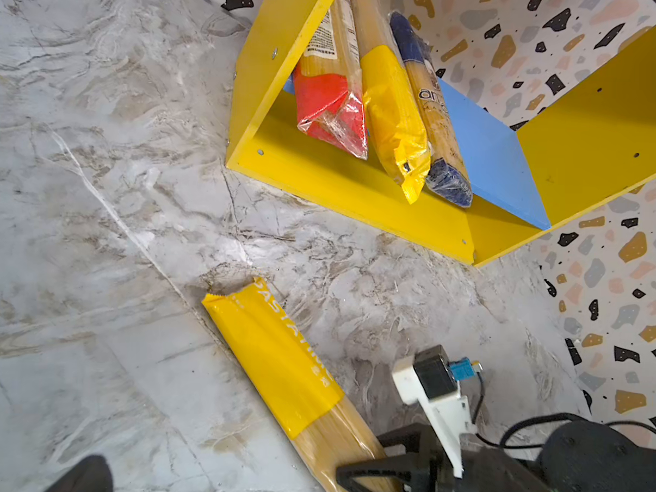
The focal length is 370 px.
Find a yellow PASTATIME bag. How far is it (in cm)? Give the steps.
Position in the image: (330, 435)
Edge pixels: (286, 433), (343, 393)
Size in the image = sqrt((343 - 286)**2 + (433 - 393)**2) = 70 px
True size ~ 6.6 cm
Distance = focal length * true size / size in the image = 370 * 6.6 / 70 = 34.9 cm
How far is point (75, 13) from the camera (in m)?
0.441
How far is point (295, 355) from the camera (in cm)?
36.3
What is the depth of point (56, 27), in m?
0.421
